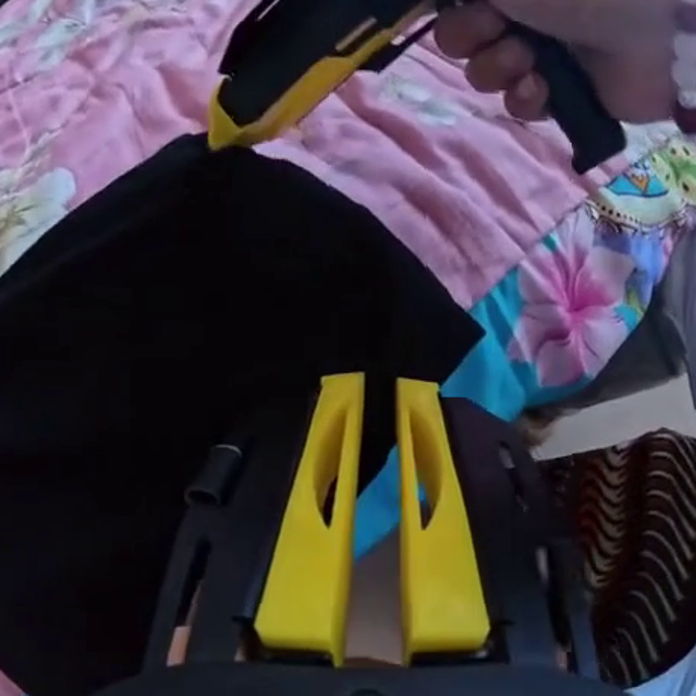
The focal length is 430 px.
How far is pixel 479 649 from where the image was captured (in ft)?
0.184

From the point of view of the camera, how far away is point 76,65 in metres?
0.315

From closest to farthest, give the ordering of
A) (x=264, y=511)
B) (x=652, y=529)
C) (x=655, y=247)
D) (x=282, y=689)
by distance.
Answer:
(x=282, y=689)
(x=264, y=511)
(x=652, y=529)
(x=655, y=247)

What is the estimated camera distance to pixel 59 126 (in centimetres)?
27.2

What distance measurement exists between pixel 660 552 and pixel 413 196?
0.955ft

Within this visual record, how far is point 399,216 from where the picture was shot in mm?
241

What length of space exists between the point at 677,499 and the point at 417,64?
390mm

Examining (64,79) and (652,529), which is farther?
(64,79)

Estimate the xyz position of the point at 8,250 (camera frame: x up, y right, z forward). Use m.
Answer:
(0.063, -0.212, 0.217)

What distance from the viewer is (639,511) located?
256 mm

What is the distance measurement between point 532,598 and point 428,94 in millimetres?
324

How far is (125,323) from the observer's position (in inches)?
7.16

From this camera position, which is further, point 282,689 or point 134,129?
point 134,129

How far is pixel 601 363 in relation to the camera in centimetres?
28.9

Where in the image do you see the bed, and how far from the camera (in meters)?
(105,43), 0.328 meters

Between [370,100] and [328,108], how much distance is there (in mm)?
31

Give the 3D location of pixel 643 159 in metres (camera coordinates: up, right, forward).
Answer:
(0.169, 0.254, 0.298)

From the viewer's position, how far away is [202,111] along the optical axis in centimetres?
26.9
